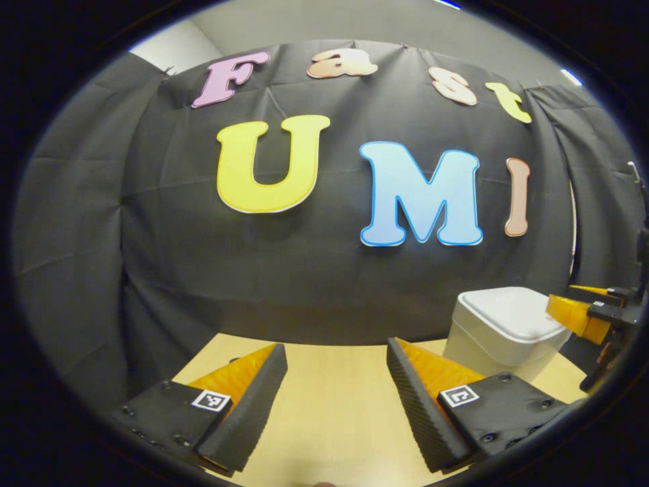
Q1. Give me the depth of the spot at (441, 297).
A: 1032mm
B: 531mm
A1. B

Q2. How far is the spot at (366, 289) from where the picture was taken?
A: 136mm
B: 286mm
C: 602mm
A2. C

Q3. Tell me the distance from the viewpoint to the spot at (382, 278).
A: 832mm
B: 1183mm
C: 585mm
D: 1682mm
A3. C

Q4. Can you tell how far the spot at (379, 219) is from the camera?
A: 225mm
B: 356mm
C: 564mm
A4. C

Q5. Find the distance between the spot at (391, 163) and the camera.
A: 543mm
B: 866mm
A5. A

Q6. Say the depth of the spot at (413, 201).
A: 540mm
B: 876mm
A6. A

